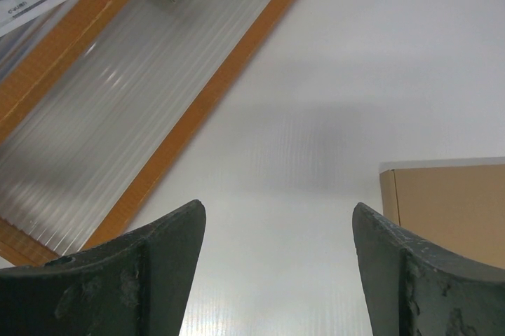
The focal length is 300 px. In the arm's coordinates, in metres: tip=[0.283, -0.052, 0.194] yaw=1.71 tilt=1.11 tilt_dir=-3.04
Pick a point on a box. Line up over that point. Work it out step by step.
Box: at (490, 210)
Spot straight below the gripper: (269, 223)
Error right in the image ≈ 0.234 m
Error up in the image ≈ 0.016 m
Image right, in the arm's axes = (cos(yaw), sin(yaw)) = (cos(1.71), sin(1.71)) = (-0.139, 0.990)
Image up, in the arm's axes = (-sin(yaw), cos(yaw)) = (-0.990, -0.139)
Move = error right * image right + error up * image up = 0.234 * (-0.139, 0.990) + 0.016 * (-0.990, -0.139) = (-0.048, 0.229) m
Target = tip + move = (0.283, -0.052) + (-0.048, 0.229) = (0.235, 0.177) m
Distance to move = sqrt((-0.048)^2 + 0.229^2) = 0.234 m
Lined up before moving (within 0.02 m)? 0.234 >= 0.02, so no
